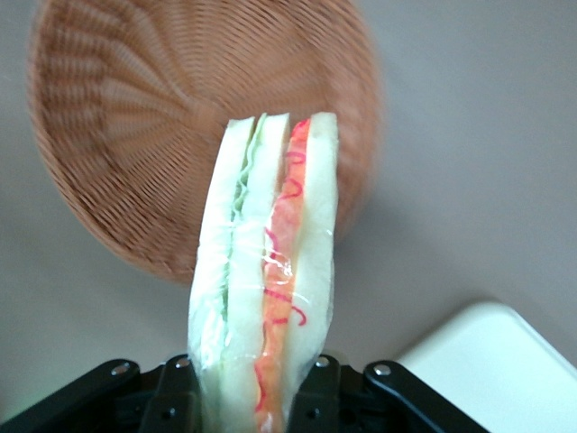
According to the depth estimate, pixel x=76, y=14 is 0.288 m from the camera.
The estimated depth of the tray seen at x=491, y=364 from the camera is 0.350 m.
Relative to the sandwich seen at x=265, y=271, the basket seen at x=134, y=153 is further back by 0.229 m.
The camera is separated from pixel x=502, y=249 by 0.320 m.
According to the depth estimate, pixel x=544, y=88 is 0.281 m from the camera.
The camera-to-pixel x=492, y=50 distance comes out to 0.279 m.
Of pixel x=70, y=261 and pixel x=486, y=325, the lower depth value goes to pixel x=486, y=325.
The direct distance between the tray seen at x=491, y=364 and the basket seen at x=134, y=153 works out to 0.412 m.
